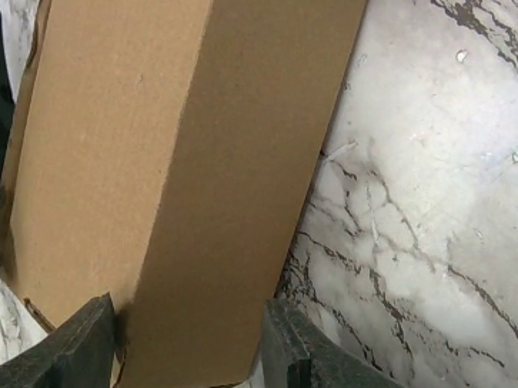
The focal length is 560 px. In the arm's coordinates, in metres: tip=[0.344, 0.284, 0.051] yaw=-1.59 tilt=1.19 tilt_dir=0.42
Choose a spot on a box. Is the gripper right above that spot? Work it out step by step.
Box: pixel (201, 14)
Spot straight below the gripper: (194, 306)
Gap right in the image ≈ 0.021 m
Gap up in the image ≈ 0.068 m
Image right, in the arm's axes = (cos(yaw), sin(yaw)) = (cos(-1.59), sin(-1.59)) = (-0.019, -1.000)
Image up, in the arm's axes = (-sin(yaw), cos(yaw)) = (1.000, -0.019)
Move = gap right · image right + gap up · image up = 0.021 · (-0.019, -1.000) + 0.068 · (1.000, -0.019) = (0.068, -0.022) m
New position = tip + move = (0.344, 0.284) + (0.068, -0.022) = (0.412, 0.262) m
Distance to move = √(0.068² + (-0.022)²) = 0.071 m
Lined up (within 0.02 m)? 0.071 ≥ 0.02, so no
